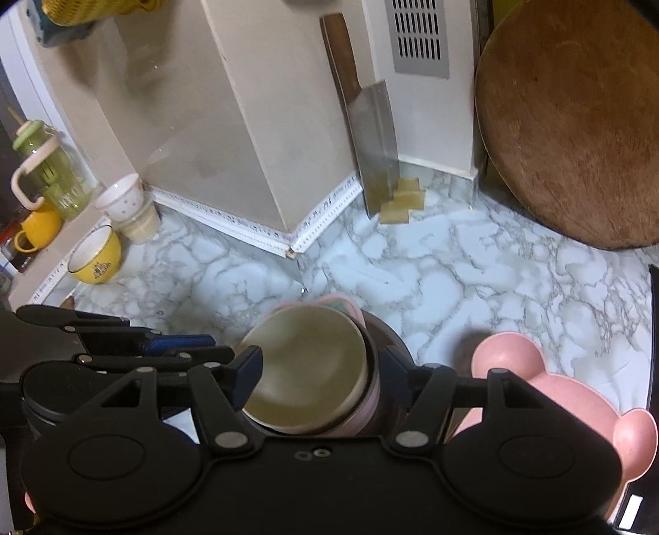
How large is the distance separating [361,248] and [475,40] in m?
0.330

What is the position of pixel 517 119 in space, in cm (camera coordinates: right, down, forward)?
(24.2, -19.9, 28.5)

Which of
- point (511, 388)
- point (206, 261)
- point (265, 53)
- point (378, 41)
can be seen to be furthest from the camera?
point (206, 261)

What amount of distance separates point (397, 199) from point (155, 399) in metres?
0.439

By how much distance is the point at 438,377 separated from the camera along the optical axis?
0.283 feet

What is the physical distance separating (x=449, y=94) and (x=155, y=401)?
1.431 feet

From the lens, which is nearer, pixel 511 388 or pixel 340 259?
pixel 511 388

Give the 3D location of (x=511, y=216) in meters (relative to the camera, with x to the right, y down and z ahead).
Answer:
(0.296, -0.099, 0.408)

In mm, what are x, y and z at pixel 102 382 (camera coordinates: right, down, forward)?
(-95, 45, 102)

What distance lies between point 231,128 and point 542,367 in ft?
1.214

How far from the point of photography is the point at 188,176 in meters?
0.416

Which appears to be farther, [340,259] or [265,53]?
[340,259]

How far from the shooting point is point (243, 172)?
31.5 cm

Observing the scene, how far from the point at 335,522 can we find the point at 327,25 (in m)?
0.384

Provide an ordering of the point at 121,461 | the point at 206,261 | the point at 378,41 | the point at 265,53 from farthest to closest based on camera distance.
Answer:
1. the point at 206,261
2. the point at 378,41
3. the point at 265,53
4. the point at 121,461

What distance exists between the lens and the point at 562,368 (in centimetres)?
25.5

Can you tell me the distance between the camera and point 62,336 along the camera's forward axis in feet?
0.405

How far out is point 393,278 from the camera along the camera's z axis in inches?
15.08

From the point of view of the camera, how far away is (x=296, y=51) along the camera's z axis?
252 mm

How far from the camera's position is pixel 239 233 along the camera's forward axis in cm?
41.6

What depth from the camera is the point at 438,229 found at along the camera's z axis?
42.1 centimetres

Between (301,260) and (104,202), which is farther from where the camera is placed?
(104,202)

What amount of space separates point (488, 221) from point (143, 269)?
0.602 metres
